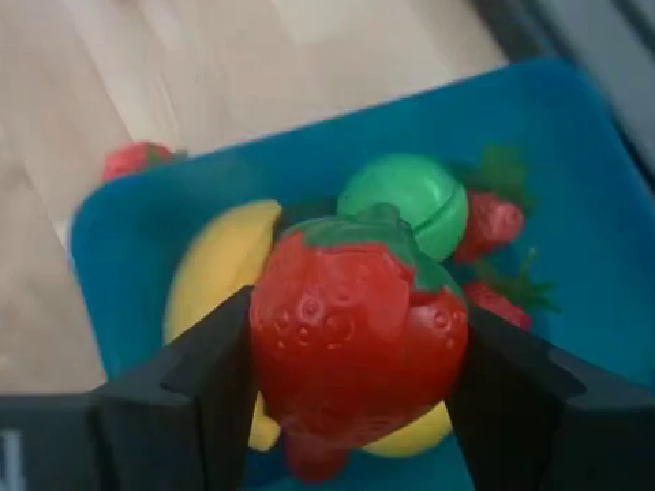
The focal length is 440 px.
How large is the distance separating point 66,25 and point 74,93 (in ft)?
0.126

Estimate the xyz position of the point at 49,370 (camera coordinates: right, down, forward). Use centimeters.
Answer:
(-11.3, 5.1, 17.3)

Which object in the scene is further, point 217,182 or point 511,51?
point 511,51

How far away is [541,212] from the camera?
199mm

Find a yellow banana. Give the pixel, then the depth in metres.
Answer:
(208, 288), 0.145 metres

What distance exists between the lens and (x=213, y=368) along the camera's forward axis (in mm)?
65

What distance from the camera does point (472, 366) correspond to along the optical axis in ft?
0.274

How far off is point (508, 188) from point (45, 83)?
0.719 feet

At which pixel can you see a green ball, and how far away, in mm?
(404, 198), 169 mm

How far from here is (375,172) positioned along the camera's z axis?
17.5cm

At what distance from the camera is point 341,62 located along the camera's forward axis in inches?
9.16

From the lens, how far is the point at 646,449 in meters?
0.049

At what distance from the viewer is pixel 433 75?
9.47 inches

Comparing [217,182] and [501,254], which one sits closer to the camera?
[217,182]

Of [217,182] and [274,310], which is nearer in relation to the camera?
[274,310]

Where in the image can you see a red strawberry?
(356, 343)

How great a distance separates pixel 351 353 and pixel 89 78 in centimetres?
20.1

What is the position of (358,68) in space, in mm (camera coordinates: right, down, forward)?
(16, -93, 233)

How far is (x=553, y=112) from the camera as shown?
0.584 feet

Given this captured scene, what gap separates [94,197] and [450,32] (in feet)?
0.695
